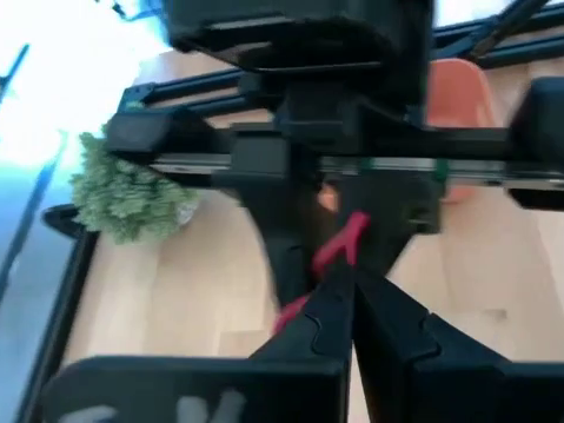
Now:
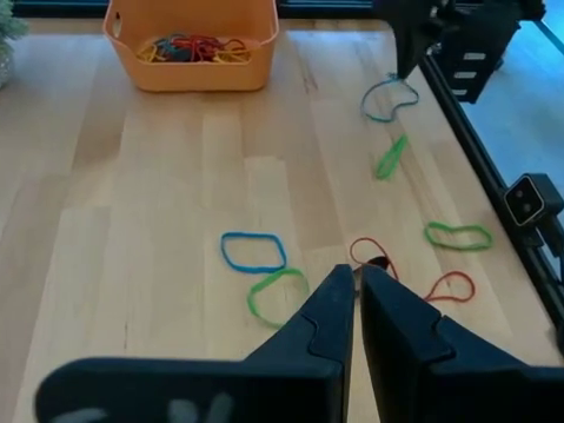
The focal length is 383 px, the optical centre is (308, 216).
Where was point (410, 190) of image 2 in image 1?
out of view
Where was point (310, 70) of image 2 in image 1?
hidden
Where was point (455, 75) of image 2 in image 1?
out of view
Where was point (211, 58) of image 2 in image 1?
hidden
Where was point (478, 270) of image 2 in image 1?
out of view
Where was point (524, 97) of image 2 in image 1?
out of view
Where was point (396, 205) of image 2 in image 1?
out of view
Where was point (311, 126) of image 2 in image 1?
[542, 258]
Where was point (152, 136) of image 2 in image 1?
hidden
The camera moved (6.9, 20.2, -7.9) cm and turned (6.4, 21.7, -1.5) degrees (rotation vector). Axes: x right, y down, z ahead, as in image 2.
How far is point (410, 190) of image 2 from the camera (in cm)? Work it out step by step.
Match in image 1: out of view, so can't triangulate
Depth ≈ 44.5 cm
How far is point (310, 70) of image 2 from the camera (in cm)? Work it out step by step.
Match in image 1: hidden, so can't triangulate
Depth ≈ 55.6 cm
